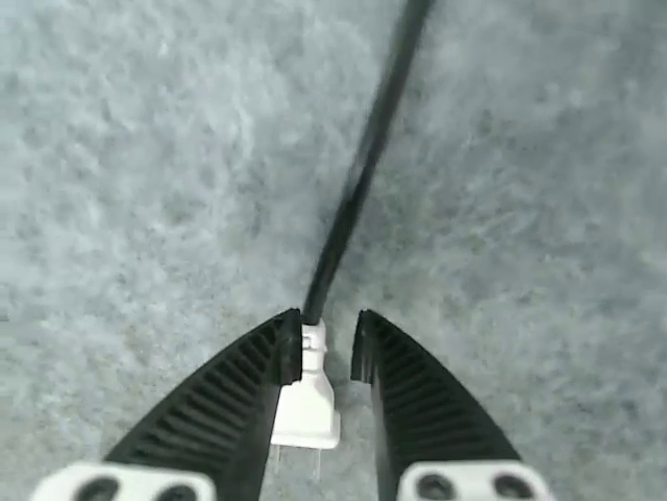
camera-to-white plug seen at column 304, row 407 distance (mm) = 135
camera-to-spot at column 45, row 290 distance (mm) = 140
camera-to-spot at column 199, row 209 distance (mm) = 129
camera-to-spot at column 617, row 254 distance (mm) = 131
